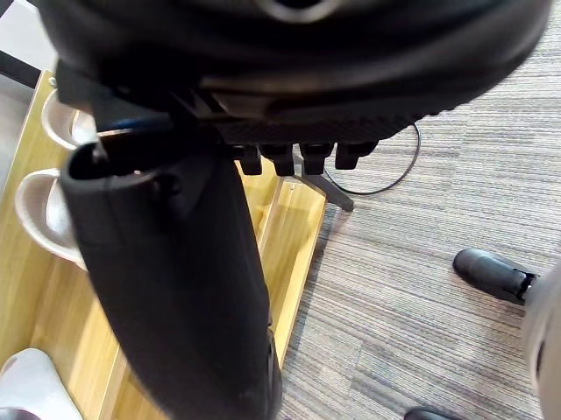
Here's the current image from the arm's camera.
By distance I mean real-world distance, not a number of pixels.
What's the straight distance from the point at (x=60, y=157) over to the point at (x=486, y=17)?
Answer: 45.0 cm.
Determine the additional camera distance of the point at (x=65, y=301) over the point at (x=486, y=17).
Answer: 29.0 cm.
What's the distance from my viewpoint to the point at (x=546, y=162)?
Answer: 46.5 cm.
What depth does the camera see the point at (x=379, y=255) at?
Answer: 57.6 cm.
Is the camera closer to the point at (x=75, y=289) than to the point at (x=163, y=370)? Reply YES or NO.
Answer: NO.
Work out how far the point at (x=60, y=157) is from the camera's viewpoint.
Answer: 34.5 cm.
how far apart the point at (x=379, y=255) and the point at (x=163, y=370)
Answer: 57.3 cm.
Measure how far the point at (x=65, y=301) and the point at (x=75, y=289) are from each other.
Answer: 2.8 cm.
